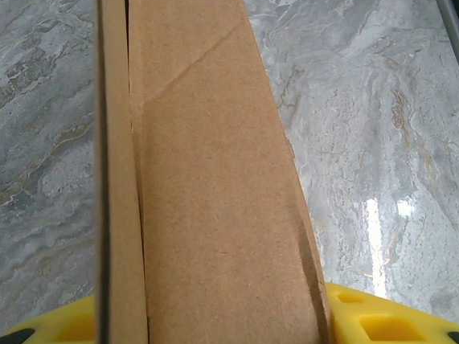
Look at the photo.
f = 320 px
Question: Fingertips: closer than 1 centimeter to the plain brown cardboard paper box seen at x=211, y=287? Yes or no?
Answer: No.

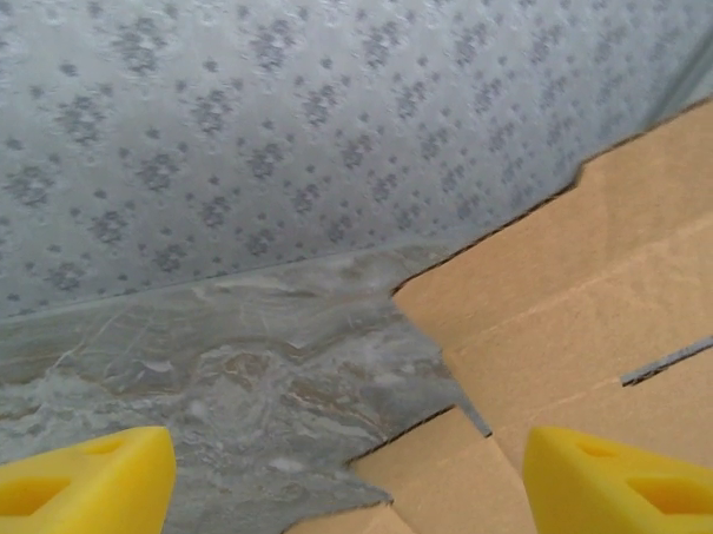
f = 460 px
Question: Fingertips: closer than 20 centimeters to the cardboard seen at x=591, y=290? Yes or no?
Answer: Yes.

